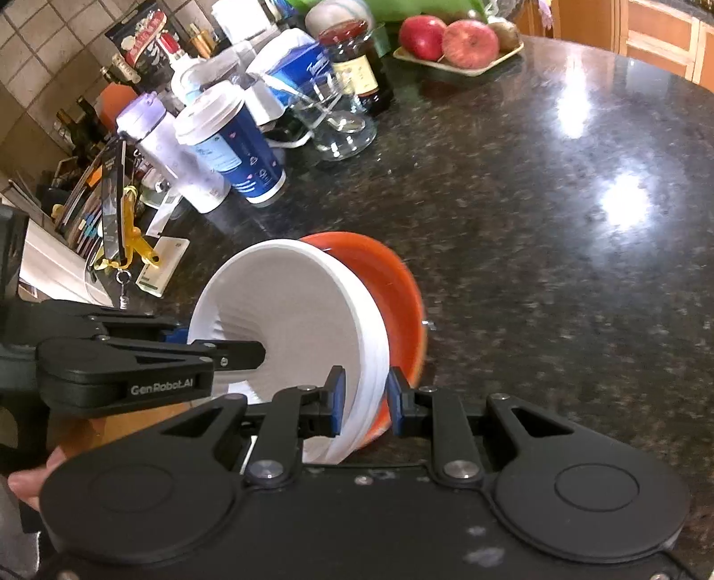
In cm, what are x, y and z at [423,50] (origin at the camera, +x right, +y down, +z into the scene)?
(8.5, -36.4, 39.5)

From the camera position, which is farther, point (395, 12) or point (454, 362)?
point (395, 12)

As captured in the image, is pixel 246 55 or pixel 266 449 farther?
pixel 246 55

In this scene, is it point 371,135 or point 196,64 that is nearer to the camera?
point 371,135

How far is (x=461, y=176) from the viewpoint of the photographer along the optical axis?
1.022 feet

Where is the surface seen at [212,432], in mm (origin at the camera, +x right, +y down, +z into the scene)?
(-35, 32, 66)

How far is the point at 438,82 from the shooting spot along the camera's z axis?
40.4 centimetres

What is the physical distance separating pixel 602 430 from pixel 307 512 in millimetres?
224

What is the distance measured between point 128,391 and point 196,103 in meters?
0.34

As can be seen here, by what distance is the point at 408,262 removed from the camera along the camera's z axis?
0.29m

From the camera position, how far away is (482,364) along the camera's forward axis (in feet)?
0.75

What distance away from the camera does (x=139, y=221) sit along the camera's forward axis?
52.6 cm

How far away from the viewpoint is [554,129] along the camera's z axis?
0.30 metres

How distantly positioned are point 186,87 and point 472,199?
500mm

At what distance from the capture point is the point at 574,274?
23.1 centimetres

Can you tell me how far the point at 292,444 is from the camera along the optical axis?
6.4 cm

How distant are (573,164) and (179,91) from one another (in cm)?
62.2

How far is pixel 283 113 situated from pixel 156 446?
1.419ft

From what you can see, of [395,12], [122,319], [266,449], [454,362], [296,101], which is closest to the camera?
[266,449]

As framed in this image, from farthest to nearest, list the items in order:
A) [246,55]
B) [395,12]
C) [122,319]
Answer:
[395,12], [246,55], [122,319]

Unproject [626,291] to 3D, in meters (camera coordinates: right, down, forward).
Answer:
(0.209, -0.003, 0.208)

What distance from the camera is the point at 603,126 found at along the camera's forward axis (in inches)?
11.06

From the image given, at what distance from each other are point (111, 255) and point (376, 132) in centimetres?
38.9
